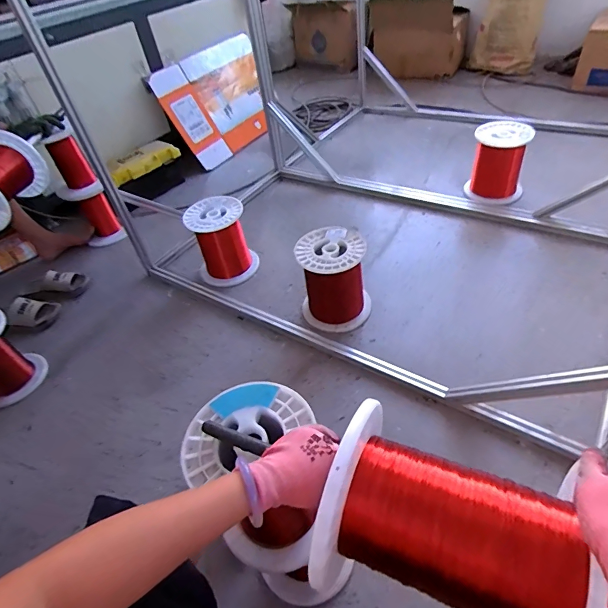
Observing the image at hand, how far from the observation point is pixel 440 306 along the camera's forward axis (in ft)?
4.093

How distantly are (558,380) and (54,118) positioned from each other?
1.706m

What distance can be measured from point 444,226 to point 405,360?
2.089 feet

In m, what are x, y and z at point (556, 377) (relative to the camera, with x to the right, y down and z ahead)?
(0.464, 0.135, 0.753)

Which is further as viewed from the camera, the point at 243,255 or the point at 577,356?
the point at 243,255

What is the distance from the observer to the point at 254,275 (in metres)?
1.430

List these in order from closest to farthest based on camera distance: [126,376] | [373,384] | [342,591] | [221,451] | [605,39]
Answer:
[221,451], [342,591], [373,384], [126,376], [605,39]

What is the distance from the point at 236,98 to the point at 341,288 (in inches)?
61.96

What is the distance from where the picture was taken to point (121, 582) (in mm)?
331

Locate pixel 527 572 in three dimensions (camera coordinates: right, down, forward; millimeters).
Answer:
(186, 223, 340)

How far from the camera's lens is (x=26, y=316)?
136.0 centimetres

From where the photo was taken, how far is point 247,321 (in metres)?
1.254

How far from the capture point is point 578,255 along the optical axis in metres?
1.294

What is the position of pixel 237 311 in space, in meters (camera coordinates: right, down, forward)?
(-0.206, 0.022, 1.279)

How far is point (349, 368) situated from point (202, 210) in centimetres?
69.8

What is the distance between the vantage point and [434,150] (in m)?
1.897

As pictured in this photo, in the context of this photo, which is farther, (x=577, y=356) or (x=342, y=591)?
(x=577, y=356)

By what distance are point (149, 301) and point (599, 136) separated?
1913 mm

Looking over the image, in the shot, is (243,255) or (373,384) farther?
(243,255)

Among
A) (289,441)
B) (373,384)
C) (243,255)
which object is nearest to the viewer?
(289,441)

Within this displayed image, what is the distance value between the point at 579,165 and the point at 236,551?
1.957m

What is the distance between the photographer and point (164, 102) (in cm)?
186.4

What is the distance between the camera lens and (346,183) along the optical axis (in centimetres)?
176.2
